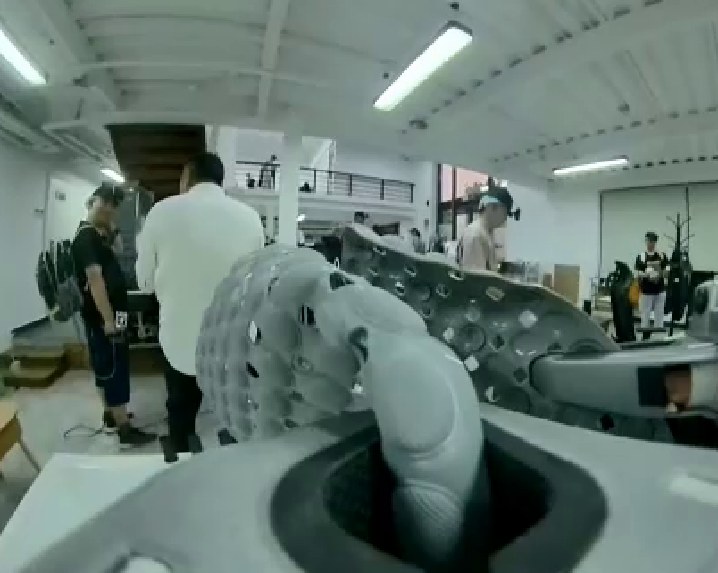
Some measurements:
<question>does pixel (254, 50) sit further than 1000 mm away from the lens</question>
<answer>Yes.</answer>
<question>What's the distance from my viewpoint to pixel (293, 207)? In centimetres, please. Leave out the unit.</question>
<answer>297.7</answer>
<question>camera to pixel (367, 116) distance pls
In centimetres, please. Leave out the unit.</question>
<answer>293.3</answer>
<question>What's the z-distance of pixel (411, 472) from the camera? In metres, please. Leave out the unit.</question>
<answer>0.068</answer>
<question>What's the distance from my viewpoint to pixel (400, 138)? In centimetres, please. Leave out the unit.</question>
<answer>333.6</answer>
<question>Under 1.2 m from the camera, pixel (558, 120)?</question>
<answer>No.</answer>
